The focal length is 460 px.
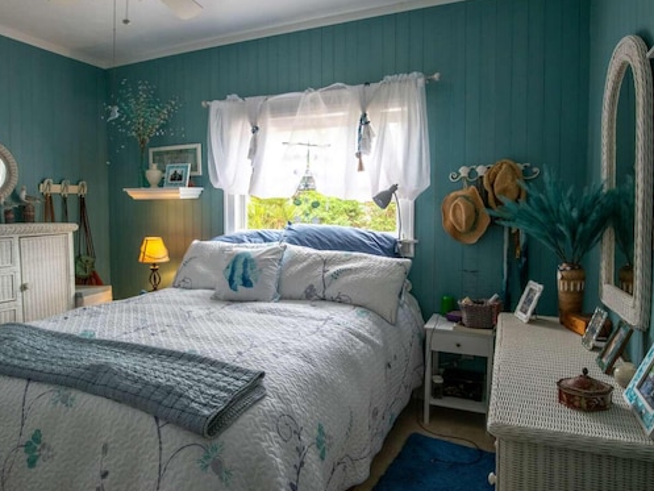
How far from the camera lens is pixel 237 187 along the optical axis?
343 cm

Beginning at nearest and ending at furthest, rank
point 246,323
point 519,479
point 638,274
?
1. point 519,479
2. point 638,274
3. point 246,323

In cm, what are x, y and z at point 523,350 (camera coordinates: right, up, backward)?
(75, -40, -180)

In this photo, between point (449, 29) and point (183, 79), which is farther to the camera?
point (183, 79)

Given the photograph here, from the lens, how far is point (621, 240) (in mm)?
1752

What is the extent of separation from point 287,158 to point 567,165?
69.5 inches

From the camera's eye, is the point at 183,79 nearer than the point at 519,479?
No

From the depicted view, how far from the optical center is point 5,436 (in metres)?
1.41

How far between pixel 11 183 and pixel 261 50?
2107 mm

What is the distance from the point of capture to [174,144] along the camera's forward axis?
12.3 feet

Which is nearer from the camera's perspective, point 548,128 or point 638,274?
point 638,274

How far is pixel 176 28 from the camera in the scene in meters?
3.32

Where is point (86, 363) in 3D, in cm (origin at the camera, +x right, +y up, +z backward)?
(-80, -39, -150)

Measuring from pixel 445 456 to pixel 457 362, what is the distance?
2.45ft

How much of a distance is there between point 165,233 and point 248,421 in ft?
9.52

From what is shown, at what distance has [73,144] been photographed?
377 cm

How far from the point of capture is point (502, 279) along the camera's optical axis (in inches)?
111

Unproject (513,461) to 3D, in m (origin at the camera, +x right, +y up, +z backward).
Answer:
(0.48, -0.56, -1.22)

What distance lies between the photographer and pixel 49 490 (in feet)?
4.30

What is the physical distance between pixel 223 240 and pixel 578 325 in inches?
84.4

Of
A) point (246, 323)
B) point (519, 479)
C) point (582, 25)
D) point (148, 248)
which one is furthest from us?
point (148, 248)

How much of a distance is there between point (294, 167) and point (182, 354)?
191 cm

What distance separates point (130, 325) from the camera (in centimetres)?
205
